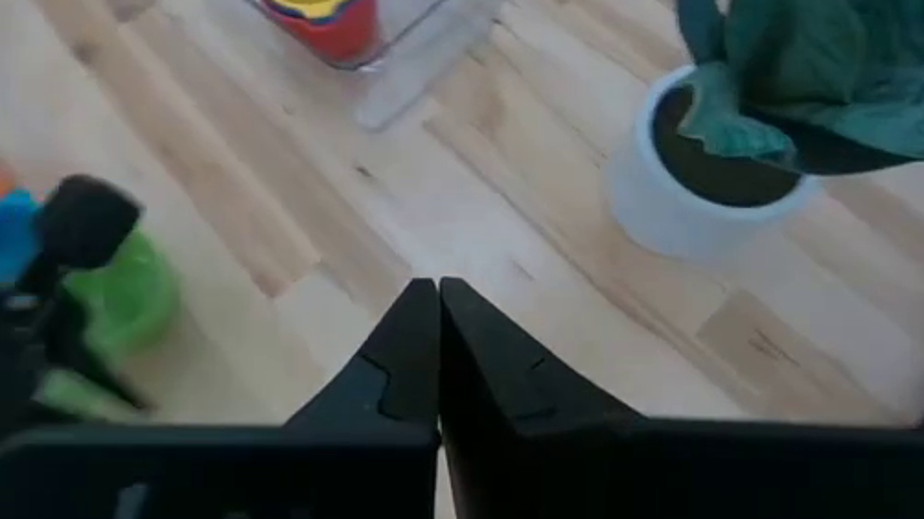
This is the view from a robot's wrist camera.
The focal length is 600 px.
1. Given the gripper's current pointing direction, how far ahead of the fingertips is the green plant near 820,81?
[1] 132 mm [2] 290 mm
1
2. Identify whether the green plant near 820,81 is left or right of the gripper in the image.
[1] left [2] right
2
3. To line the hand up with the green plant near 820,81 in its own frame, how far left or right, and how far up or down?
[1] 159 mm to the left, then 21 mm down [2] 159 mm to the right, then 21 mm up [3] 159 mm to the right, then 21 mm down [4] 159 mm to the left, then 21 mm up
2
